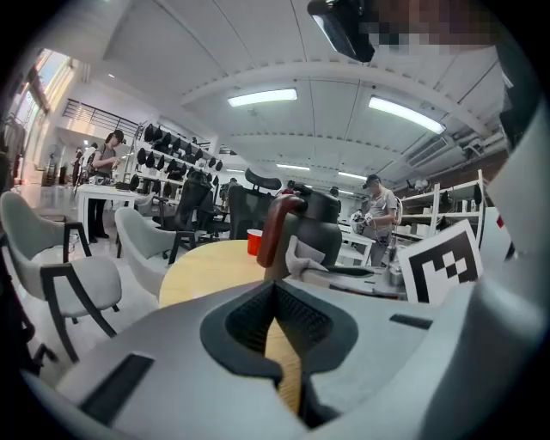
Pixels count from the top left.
depth of the red plastic cup at (253, 241) = 424 mm
camera-to-spot at pixel (237, 247) distance = 475 mm
depth at the spot at pixel (285, 148) = 3945 mm
lens-to-spot at pixel (350, 106) distance = 1655 mm
depth to the spot at pixel (226, 284) = 243 mm
